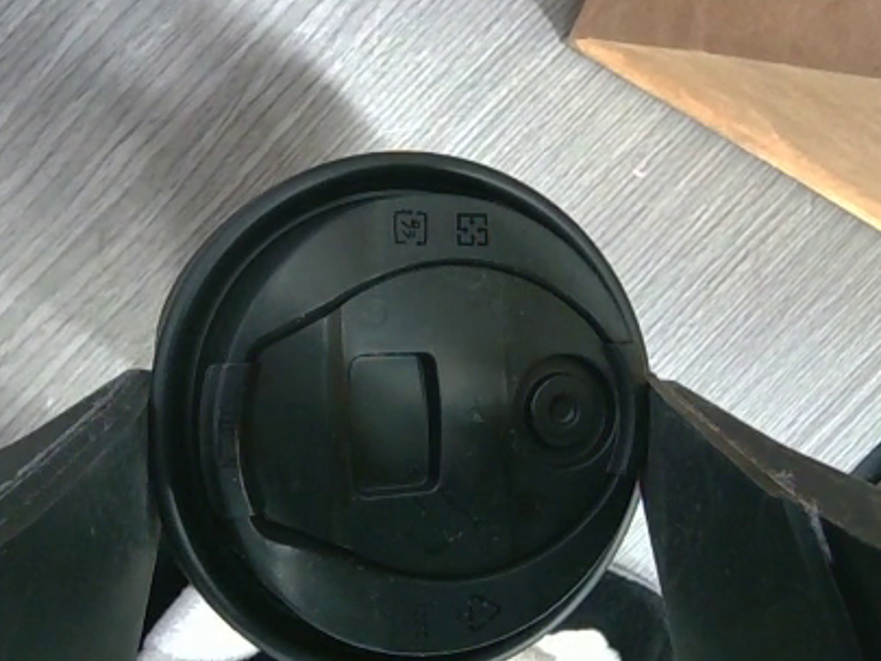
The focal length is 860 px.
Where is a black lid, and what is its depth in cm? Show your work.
Location: (401, 414)
Opposite edges: (153, 419), (640, 419)
Size in pixels = 640 - 153 = 487 px
Real size ≈ 7.8 cm
Distance from the camera = focal length * real size / size in pixels = 860 * 7.8 / 487 = 13.8 cm
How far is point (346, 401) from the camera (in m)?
0.130
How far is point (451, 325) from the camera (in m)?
0.134
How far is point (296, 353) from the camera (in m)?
0.129
